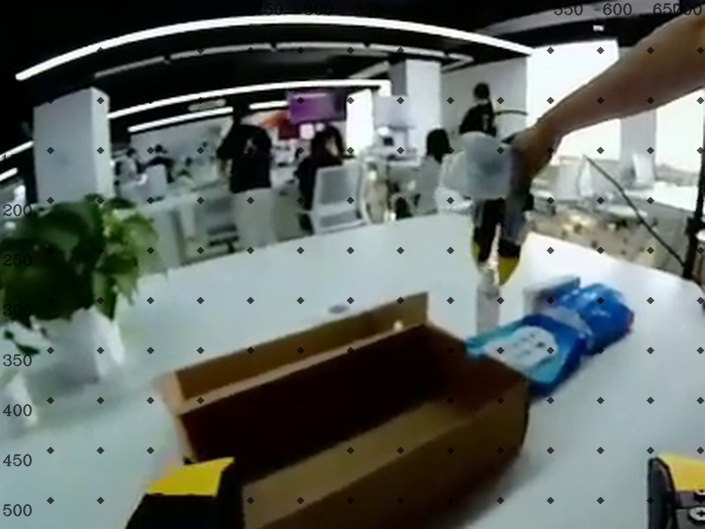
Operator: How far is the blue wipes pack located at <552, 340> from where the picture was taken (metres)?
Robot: It's roughly 0.45 m from the lens.
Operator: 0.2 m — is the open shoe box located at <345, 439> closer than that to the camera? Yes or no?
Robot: no
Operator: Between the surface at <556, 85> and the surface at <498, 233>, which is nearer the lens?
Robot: Going with the surface at <498, 233>.
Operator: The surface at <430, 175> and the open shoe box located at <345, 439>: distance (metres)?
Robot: Just about 3.03 m.
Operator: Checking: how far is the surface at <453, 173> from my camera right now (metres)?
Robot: 0.42 m from the camera.
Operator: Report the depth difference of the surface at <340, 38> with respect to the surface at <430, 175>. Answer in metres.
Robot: Estimated 2.03 m.
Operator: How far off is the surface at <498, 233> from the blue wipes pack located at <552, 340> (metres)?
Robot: Roughly 0.17 m in a straight line.
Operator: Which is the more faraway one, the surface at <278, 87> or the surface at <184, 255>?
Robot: It would be the surface at <278, 87>.
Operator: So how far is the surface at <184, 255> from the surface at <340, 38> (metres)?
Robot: About 4.07 m.
